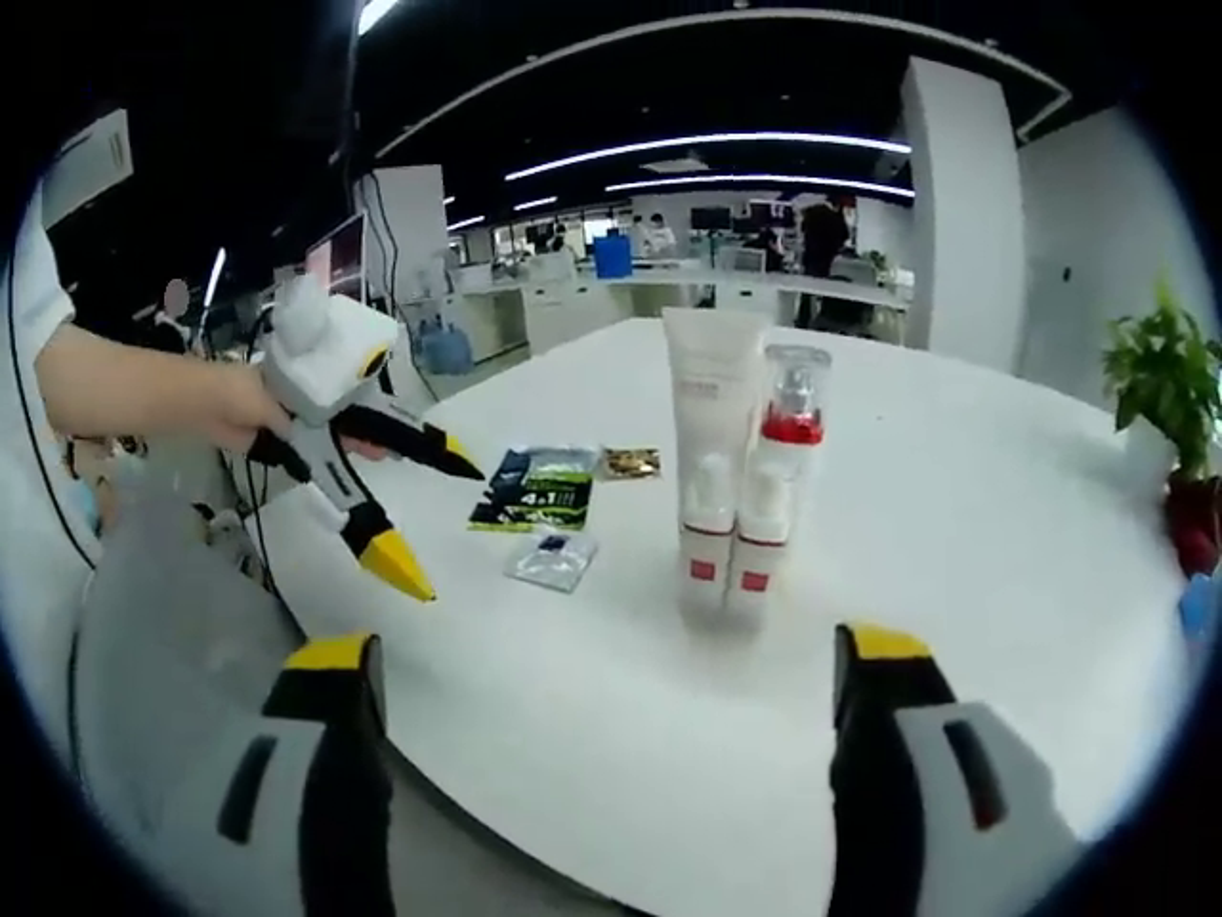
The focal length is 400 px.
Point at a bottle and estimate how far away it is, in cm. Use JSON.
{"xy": [707, 520], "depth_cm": 20.4}
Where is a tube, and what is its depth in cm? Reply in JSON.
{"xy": [715, 344], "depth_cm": 21.4}
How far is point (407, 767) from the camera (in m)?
0.157
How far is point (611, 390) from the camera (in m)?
0.644
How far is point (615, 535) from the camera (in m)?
0.335
